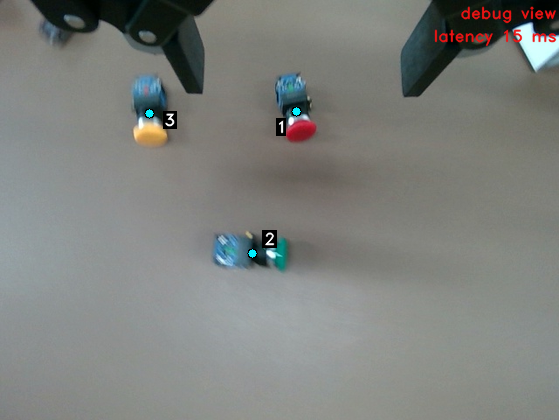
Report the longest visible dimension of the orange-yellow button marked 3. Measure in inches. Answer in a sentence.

Tip to tip, the orange-yellow button marked 3 measures about 3.4 inches.

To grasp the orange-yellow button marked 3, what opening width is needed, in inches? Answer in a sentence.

The span of the orange-yellow button marked 3 from edge to edge is 1.5 inches.

